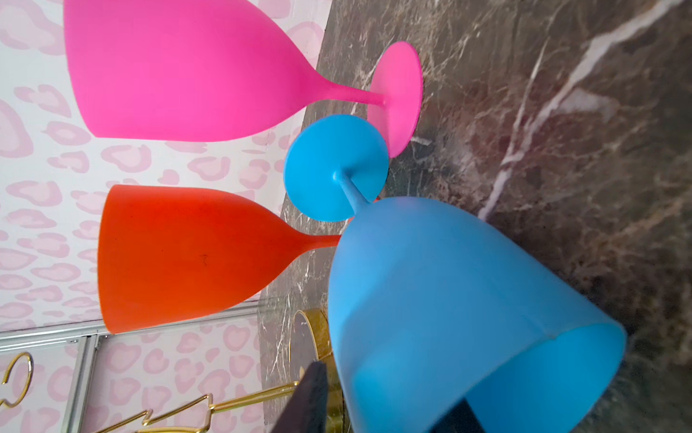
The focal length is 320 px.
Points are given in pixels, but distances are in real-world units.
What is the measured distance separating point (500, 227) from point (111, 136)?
187mm

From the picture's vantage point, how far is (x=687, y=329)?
81 millimetres

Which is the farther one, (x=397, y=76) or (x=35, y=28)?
(x=35, y=28)

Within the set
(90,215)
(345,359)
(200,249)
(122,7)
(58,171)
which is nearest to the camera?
(345,359)

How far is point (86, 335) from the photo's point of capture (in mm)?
858

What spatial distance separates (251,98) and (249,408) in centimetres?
92.1

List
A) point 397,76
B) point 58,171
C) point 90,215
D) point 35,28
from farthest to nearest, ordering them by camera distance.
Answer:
point 90,215
point 58,171
point 35,28
point 397,76

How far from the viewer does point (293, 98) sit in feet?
0.590

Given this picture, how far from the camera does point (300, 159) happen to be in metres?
0.206

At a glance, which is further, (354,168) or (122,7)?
(354,168)

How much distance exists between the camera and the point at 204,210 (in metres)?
0.197

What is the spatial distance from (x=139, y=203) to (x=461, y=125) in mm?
179

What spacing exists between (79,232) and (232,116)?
61.9 centimetres

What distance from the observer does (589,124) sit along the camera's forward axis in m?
0.102

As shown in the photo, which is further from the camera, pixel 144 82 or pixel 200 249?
pixel 200 249

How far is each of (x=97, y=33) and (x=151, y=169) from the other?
460 millimetres

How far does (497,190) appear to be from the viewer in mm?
139

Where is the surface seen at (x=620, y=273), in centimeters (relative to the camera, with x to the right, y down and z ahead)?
(8.8, 1.7, 9.5)

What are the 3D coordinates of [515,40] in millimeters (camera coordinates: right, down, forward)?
(73, -71, 128)

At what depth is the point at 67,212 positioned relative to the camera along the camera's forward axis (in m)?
0.578

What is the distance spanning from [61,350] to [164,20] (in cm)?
101.1

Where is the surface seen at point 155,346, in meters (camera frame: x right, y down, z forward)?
(-0.495, 0.318, 0.910)

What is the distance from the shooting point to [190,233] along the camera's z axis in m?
0.187
